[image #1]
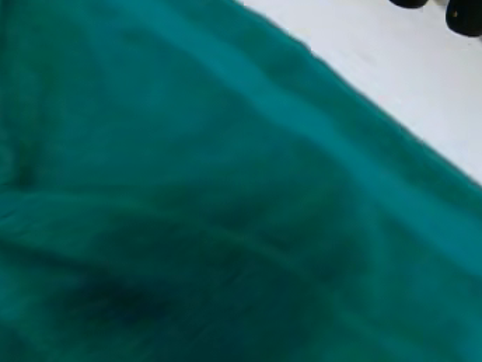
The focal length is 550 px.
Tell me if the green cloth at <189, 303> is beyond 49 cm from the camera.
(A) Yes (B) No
(B) No
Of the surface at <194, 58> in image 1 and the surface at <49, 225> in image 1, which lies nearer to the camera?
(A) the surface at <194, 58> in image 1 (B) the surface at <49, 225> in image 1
(B) the surface at <49, 225> in image 1
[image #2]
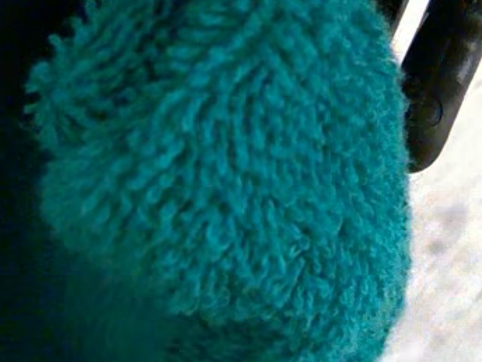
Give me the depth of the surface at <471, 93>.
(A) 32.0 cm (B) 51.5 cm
(B) 51.5 cm
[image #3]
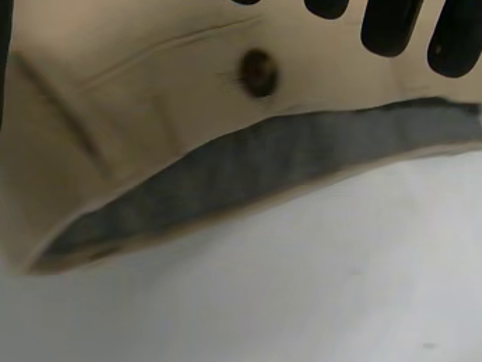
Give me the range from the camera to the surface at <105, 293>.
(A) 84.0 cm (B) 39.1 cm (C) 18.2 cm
(C) 18.2 cm
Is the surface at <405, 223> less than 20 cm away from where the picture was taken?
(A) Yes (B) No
(B) No
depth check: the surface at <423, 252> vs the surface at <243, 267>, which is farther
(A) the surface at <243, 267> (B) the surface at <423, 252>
(B) the surface at <423, 252>
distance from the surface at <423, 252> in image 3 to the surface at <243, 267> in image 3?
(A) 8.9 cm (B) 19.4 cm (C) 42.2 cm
(A) 8.9 cm
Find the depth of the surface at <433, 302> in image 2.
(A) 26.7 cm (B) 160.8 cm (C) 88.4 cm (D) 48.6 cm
(D) 48.6 cm
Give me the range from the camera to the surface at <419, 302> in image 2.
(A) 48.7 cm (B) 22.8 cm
(A) 48.7 cm
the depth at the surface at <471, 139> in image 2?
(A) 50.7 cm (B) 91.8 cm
(A) 50.7 cm
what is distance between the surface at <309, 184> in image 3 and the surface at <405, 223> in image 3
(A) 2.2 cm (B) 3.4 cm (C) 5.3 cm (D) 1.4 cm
(C) 5.3 cm
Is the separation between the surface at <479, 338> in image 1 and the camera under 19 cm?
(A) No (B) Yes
(A) No
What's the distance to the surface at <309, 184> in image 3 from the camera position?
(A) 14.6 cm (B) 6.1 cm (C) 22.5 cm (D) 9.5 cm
(C) 22.5 cm
